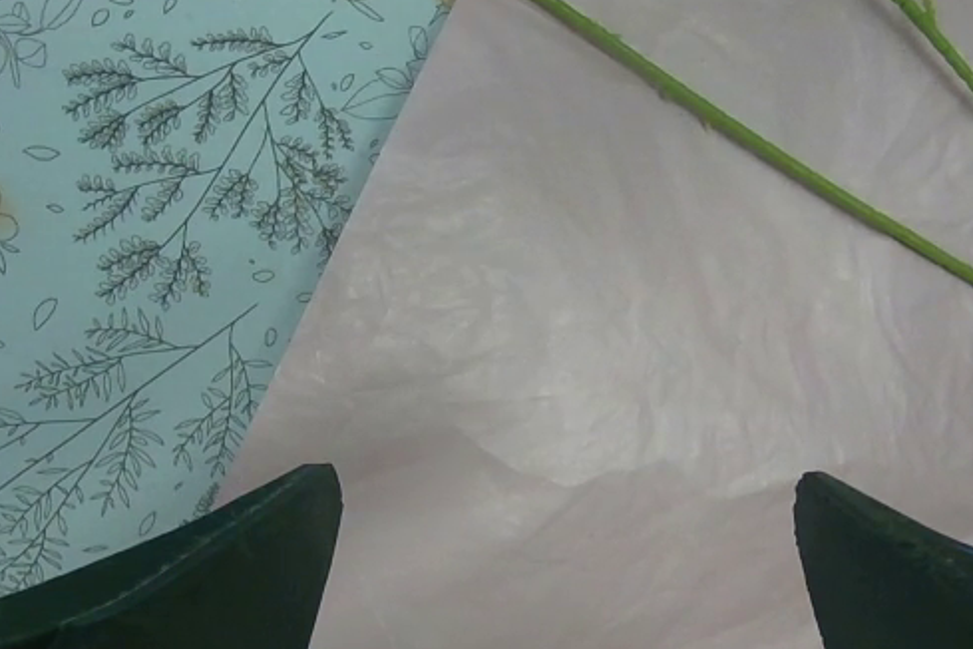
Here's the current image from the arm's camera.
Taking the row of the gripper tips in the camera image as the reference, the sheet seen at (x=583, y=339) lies above it.
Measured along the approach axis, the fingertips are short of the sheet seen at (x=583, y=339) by 5 inches.
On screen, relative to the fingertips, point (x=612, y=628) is lower.
